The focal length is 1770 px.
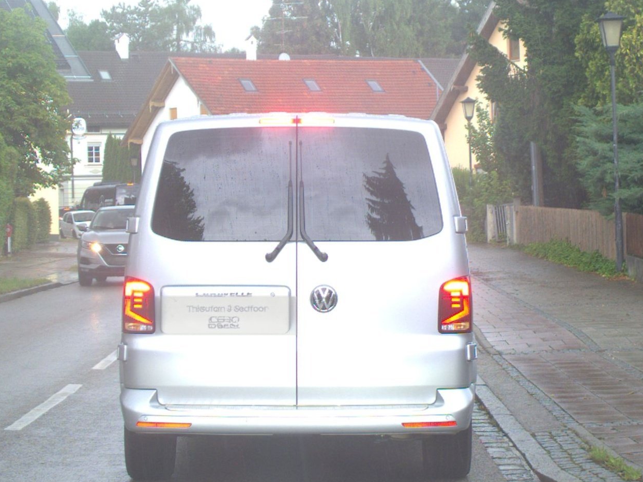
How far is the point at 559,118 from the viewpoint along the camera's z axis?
36.2m

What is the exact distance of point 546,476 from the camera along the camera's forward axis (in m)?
8.71

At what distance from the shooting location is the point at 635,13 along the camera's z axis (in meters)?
31.8

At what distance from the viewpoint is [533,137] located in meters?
43.2

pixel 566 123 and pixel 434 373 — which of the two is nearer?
pixel 434 373

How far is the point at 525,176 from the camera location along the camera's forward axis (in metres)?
44.3

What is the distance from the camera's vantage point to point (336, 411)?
8.69m

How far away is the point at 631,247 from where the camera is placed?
30.0m

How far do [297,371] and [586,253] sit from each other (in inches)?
1027

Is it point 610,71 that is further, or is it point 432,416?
point 610,71

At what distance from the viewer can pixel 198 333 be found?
8.74 meters

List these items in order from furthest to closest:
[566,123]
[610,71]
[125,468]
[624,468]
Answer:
[566,123], [610,71], [624,468], [125,468]

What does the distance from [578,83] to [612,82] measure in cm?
177

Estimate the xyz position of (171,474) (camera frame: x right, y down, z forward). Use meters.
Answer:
(-0.74, 1.14, 8.71)

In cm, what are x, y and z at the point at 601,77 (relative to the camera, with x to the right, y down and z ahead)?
(545, -316, 3448)

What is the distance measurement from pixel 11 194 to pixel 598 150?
23333 mm

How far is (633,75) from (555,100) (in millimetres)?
5131

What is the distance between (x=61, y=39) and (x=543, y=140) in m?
25.0

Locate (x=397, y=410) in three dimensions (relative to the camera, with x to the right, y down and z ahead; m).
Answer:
(0.37, 0.83, 8.69)

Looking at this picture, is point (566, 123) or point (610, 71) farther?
point (566, 123)

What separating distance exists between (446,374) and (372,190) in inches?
38.2

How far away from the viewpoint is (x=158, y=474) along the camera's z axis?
864 centimetres

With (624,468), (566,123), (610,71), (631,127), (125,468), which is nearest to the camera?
(125,468)
